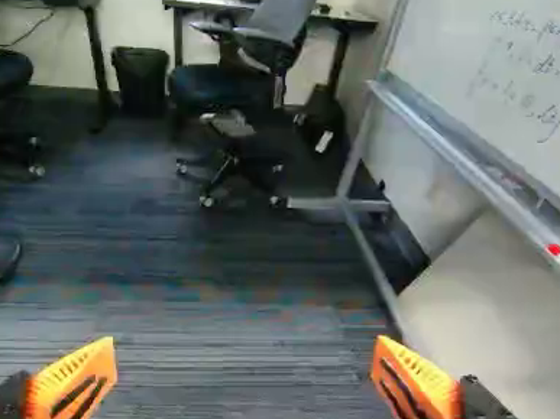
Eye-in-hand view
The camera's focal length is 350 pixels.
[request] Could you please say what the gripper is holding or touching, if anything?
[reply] Nothing; it is empty.
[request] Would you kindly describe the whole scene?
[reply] This looks like an office with a dark, striped carpet and rolling chairs near desks along the back wall. A dark bin stands by the wall, and a whiteboard on a metal frame is on the right. Two orange gripper fingers are visible at the bottom of the view.
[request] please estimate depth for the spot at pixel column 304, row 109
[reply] around 2.79 m
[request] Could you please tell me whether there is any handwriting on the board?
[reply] Yes, there is.
